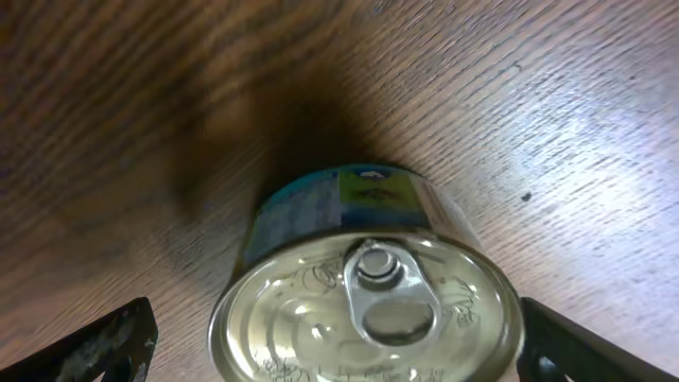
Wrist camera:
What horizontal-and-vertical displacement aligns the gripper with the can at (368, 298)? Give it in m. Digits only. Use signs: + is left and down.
(-0.007, -0.017)

